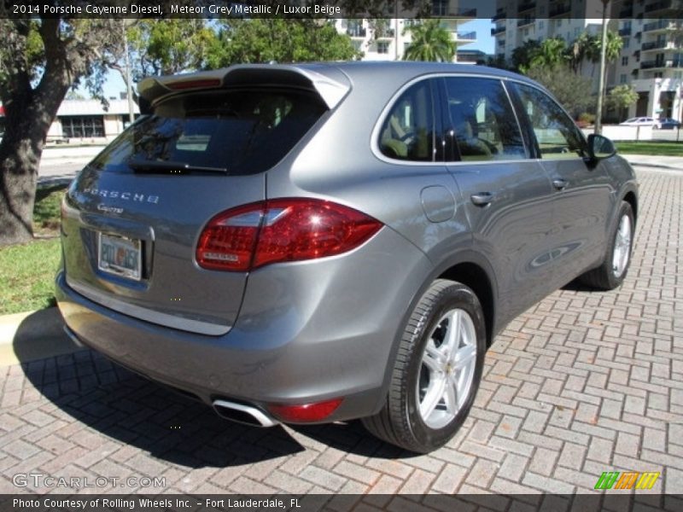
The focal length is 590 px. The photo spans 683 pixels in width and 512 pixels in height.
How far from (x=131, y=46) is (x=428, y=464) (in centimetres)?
2318

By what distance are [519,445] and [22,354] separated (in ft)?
10.7

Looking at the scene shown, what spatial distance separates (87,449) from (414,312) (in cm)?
180

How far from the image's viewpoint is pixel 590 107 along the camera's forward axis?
63.8 meters

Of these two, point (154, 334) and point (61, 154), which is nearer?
point (154, 334)

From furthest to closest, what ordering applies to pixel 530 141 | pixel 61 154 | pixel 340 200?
1. pixel 61 154
2. pixel 530 141
3. pixel 340 200

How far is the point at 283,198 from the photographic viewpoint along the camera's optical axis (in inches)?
85.0

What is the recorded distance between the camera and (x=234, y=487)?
262 centimetres

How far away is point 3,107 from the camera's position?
8461mm

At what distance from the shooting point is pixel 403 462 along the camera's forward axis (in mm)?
2781

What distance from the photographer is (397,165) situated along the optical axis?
256 cm

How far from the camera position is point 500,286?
10.5 ft

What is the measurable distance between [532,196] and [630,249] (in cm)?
273

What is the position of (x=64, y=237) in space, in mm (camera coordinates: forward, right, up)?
(3021, -1422, 94)

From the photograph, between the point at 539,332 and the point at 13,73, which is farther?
the point at 13,73

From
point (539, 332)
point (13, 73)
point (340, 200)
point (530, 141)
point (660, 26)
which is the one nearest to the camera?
point (340, 200)

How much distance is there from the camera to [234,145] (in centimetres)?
243

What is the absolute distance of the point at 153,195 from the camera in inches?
95.2

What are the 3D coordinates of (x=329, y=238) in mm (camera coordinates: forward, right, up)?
(2176, -43, 65)

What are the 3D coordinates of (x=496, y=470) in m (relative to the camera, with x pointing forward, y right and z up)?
(2.70, 0.71, -0.98)

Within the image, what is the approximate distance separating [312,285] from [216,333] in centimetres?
42

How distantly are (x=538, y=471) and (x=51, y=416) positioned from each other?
8.51 feet

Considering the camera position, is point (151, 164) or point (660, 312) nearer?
point (151, 164)
